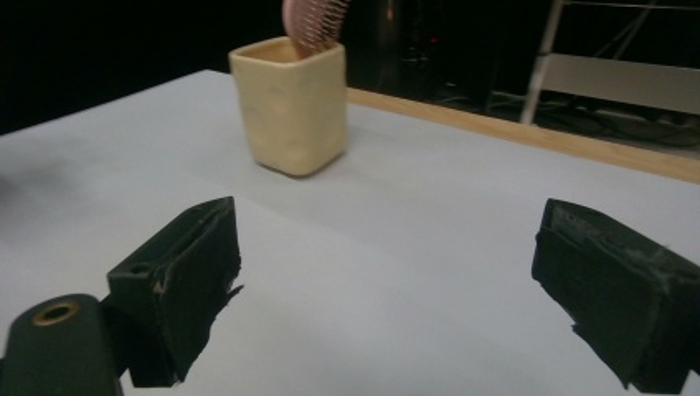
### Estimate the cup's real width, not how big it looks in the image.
Something like 0.101 m.

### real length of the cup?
It comes to about 0.142 m.

